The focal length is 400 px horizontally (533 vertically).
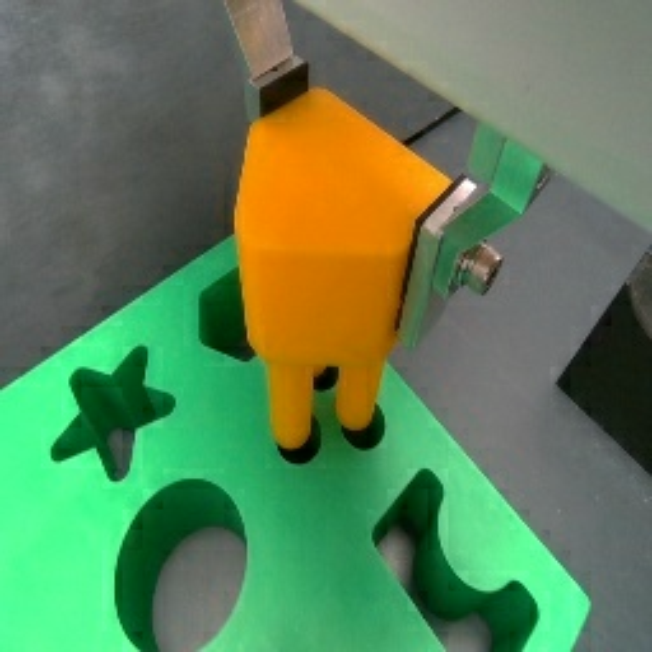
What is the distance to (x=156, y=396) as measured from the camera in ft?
0.668

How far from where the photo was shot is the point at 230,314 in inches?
10.20

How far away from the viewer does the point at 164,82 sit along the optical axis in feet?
0.911

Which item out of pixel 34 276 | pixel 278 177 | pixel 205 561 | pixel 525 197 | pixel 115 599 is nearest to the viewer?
pixel 525 197

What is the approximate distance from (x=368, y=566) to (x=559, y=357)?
19.8 cm

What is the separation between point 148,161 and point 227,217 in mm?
62

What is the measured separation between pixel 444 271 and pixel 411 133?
32.0cm

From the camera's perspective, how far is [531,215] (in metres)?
0.352

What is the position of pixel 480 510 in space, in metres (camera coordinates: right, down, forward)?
(0.072, 0.061, 0.177)

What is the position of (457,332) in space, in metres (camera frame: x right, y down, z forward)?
(0.100, 0.002, 0.287)

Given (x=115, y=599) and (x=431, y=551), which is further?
(x=431, y=551)

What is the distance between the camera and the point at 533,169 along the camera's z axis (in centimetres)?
8.3

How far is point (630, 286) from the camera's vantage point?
21.5cm

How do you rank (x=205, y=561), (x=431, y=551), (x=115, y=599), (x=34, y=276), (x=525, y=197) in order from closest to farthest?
(x=525, y=197)
(x=115, y=599)
(x=431, y=551)
(x=205, y=561)
(x=34, y=276)

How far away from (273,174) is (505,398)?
211 millimetres

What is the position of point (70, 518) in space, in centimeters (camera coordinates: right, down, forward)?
(-10.6, 6.1, 16.9)

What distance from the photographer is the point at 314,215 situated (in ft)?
0.362

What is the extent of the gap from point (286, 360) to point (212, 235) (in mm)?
192

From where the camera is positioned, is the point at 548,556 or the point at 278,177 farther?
the point at 548,556

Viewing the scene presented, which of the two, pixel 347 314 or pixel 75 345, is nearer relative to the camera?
pixel 347 314

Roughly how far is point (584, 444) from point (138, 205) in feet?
1.039

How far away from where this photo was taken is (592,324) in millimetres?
295

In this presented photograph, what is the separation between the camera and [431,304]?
0.118 meters
